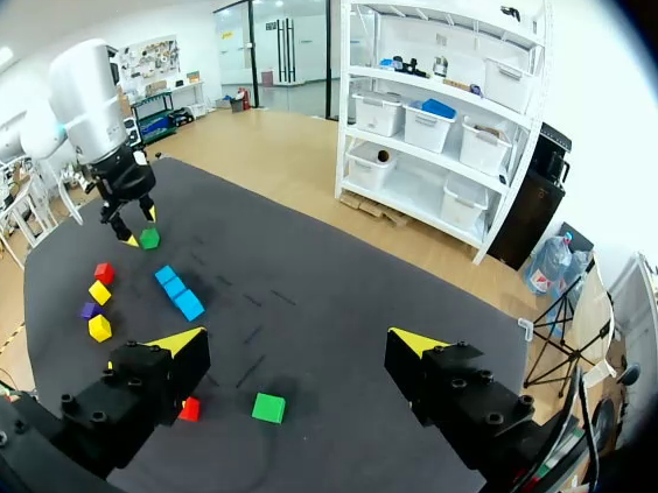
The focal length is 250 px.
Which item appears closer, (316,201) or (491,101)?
(491,101)

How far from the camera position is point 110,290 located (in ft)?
1.07

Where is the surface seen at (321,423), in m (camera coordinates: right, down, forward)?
(-0.004, 0.209, 0.237)

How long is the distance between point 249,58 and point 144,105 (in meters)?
1.82

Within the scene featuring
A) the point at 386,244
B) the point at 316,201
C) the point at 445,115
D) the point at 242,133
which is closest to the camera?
the point at 445,115

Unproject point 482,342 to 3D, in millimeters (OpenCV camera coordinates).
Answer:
(247, 150, 316)

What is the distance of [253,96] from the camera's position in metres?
3.39

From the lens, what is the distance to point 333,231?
476 millimetres

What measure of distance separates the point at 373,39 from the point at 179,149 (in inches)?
96.93

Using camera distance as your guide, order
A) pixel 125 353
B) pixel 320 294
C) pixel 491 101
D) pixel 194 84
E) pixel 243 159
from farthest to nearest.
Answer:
1. pixel 194 84
2. pixel 243 159
3. pixel 491 101
4. pixel 320 294
5. pixel 125 353

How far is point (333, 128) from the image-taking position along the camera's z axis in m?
2.92

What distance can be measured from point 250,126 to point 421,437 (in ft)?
11.37

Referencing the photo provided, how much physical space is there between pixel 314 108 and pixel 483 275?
3115 mm

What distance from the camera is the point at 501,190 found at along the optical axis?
1089 millimetres

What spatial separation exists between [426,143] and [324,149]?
1.41 m

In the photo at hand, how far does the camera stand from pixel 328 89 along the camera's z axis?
9.417 ft

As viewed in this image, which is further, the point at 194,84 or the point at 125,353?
the point at 194,84

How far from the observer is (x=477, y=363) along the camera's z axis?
0.07 meters

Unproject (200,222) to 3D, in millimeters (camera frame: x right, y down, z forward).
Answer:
(-276, -53, 479)

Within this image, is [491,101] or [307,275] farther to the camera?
[491,101]

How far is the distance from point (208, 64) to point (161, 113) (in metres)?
1.19

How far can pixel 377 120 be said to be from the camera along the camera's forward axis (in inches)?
51.01

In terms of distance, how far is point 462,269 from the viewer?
54.51 inches
